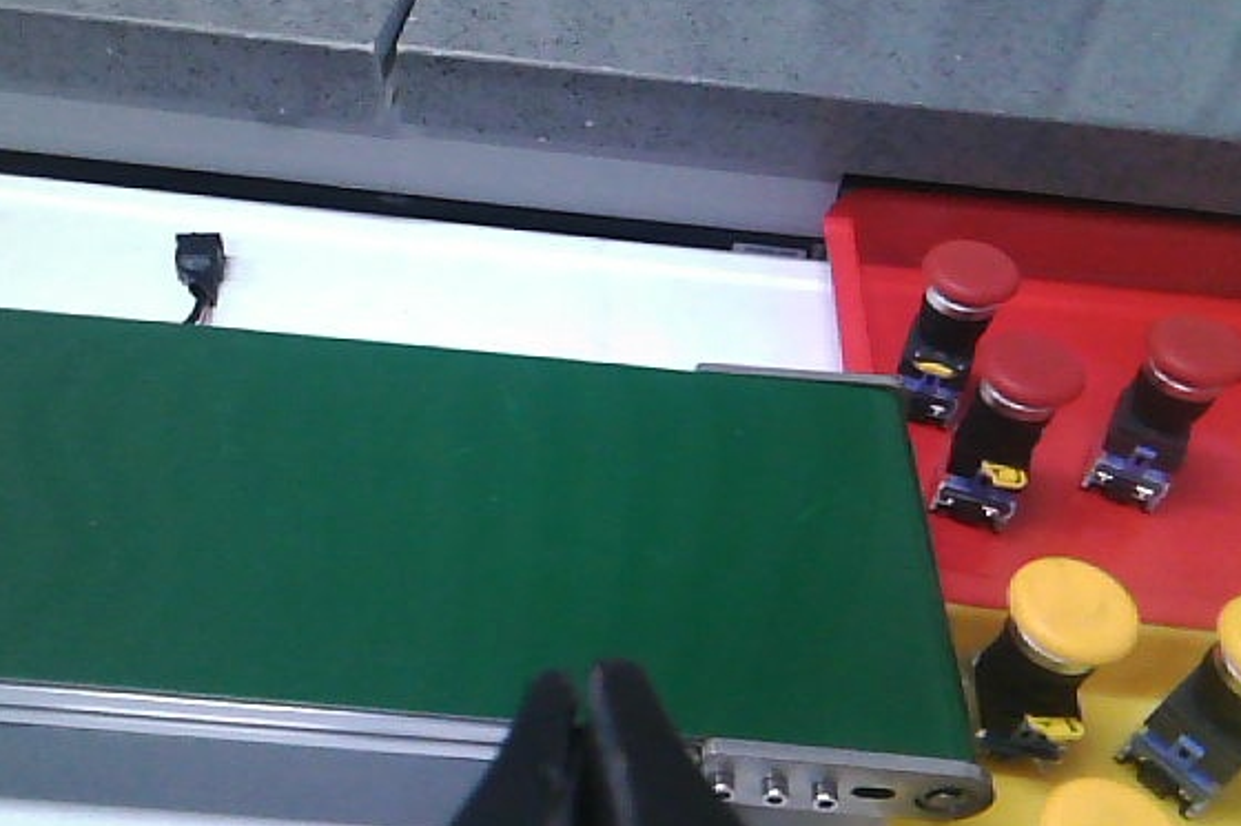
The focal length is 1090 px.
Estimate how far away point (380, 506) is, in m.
0.347
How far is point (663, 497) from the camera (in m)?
0.358
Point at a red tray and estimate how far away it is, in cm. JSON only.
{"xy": [1104, 269], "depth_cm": 55.0}
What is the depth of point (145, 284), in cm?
51.4
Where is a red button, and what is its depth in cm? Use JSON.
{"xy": [971, 271], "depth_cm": 43.5}
